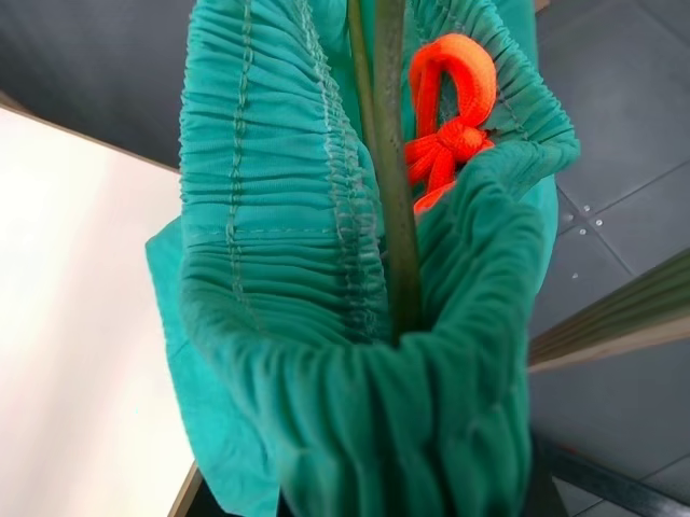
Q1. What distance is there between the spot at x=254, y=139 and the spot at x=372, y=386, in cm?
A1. Approximately 7.3 cm.

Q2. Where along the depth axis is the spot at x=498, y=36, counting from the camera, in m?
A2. Estimated at 0.126 m.

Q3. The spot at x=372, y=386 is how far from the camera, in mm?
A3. It's about 67 mm away.

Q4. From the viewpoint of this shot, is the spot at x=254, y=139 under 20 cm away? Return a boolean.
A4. True

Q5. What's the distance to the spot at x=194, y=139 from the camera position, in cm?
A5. Somewhere near 10.8 cm.

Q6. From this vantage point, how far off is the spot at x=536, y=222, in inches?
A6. The spot at x=536, y=222 sits about 3.3 in away.

